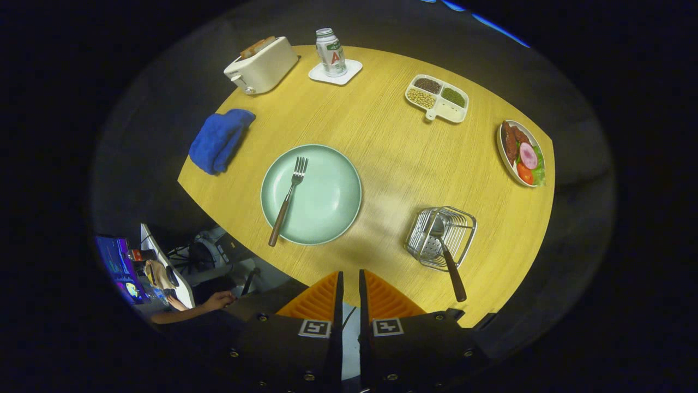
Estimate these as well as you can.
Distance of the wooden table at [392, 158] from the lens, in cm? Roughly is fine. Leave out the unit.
35
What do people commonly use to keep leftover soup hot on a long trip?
An insulated flask
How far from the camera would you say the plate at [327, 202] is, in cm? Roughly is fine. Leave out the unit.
34
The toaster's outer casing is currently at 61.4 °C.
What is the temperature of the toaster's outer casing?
61.4 °C
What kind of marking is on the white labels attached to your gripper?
Black square tag patterns
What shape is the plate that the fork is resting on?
The plate is round.
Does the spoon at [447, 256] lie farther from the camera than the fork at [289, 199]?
No.
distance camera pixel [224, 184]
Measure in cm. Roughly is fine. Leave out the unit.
38
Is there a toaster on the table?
Yes, there is.
